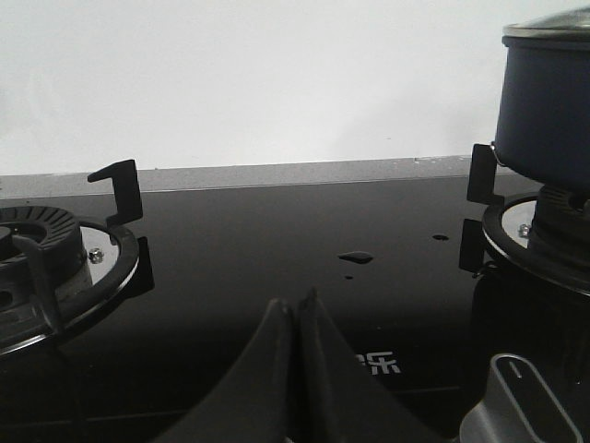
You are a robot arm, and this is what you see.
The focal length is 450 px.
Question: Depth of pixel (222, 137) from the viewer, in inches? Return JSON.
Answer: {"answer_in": 21.0}

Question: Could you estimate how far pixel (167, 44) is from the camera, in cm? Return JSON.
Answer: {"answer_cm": 48.9}

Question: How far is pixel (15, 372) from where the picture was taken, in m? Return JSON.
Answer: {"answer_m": 0.235}

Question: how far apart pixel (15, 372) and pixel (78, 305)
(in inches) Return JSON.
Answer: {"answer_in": 1.9}

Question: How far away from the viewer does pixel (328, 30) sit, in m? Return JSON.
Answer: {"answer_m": 0.500}

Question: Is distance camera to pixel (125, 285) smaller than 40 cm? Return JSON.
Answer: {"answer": true}

